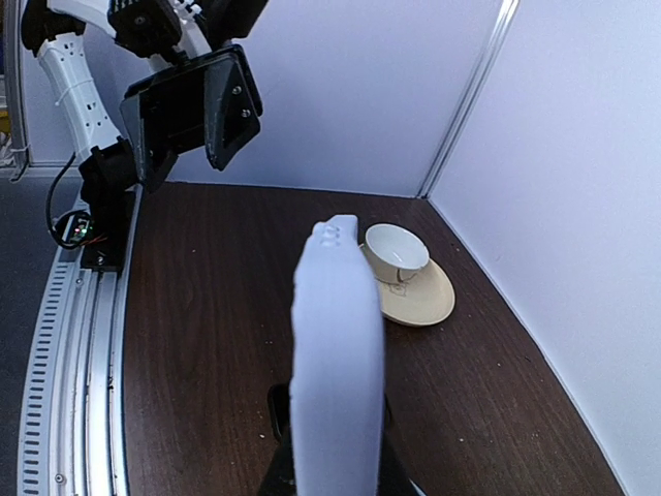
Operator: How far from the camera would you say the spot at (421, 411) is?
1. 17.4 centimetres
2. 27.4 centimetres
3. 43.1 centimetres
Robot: 3. 43.1 centimetres
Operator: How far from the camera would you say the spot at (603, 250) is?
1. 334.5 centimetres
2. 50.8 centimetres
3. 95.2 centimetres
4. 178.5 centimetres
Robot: 2. 50.8 centimetres
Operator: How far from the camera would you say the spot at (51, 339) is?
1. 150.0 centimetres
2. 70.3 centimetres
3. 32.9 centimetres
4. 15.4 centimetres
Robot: 3. 32.9 centimetres
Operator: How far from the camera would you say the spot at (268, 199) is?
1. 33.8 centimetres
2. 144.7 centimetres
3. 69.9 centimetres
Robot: 3. 69.9 centimetres
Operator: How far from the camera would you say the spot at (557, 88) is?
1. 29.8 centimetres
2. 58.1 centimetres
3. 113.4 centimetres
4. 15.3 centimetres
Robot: 2. 58.1 centimetres
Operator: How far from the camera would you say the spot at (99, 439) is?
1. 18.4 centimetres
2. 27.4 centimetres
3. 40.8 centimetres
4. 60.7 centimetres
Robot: 2. 27.4 centimetres
